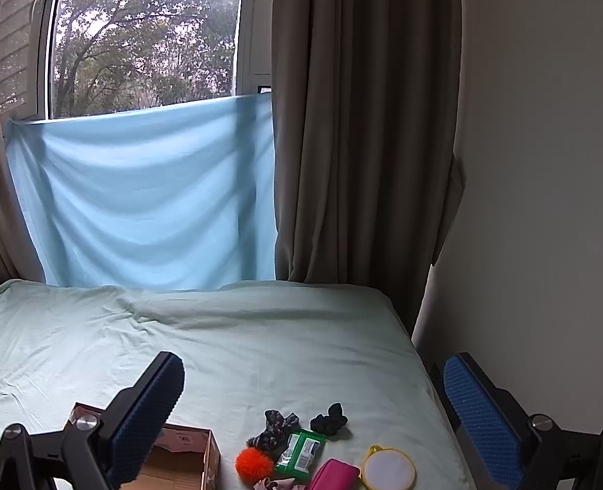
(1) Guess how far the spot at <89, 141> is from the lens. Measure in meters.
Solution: 0.941 m
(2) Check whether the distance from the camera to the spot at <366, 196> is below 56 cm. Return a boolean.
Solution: False
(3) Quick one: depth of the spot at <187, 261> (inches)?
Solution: 47.0 in
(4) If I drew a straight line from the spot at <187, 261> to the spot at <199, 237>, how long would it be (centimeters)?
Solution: 11.9 cm
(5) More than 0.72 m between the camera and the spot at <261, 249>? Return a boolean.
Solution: True
